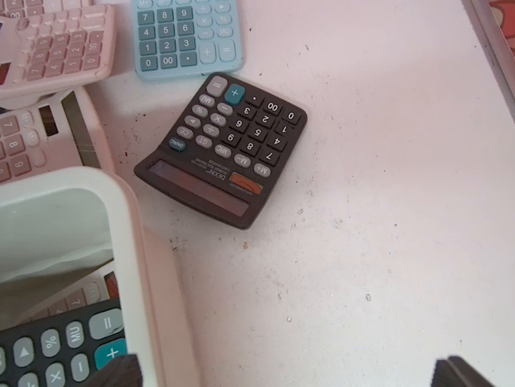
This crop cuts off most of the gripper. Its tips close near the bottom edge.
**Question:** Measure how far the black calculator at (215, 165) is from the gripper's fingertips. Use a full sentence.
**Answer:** Measured from the fingertips, the black calculator at (215, 165) is 23.0 centimetres away.

